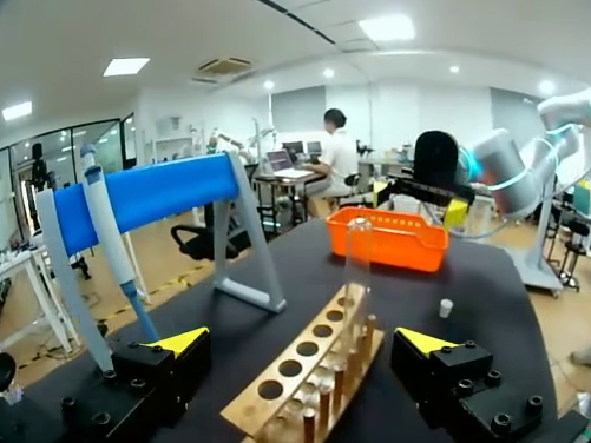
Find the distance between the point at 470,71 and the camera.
The camera is 292.5 cm from the point at 470,71.
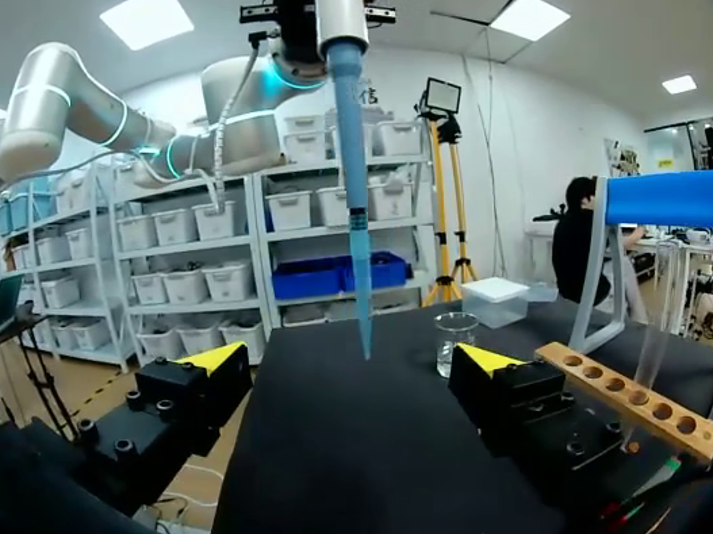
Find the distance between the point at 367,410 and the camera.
The camera is 33.0 cm from the point at 367,410.
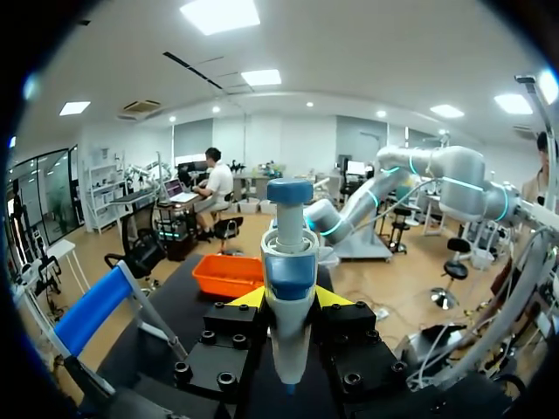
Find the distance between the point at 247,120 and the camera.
The camera is 476.2 cm from the point at 247,120.
